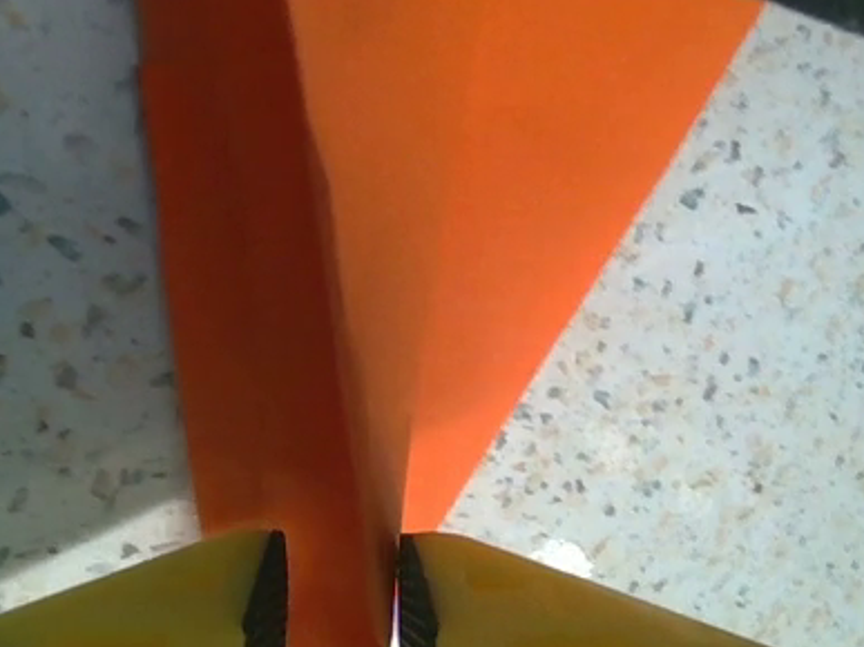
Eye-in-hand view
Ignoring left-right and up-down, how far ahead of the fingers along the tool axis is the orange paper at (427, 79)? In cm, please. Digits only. 3.5
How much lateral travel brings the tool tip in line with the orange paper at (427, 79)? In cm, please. right by 1.0
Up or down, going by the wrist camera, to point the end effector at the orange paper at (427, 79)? up
